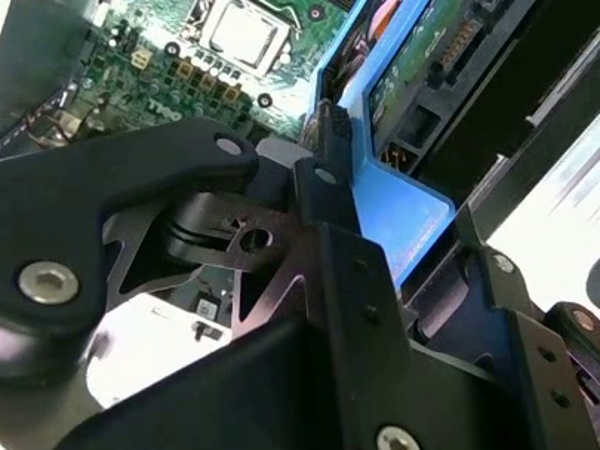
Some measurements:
What's the distance from my viewpoint to point [0, 321]?
=> About 0.064 m from the camera.
closer to camera: point [20, 56] or point [325, 367]?
=> Pretty sure it's point [325, 367].
Can you tell me whether point [234, 166] or point [465, 421] is closer to the camera?
=> Should be point [465, 421].
Give me the range from the camera to point [218, 425].
=> Roughly 0.065 m from the viewpoint.
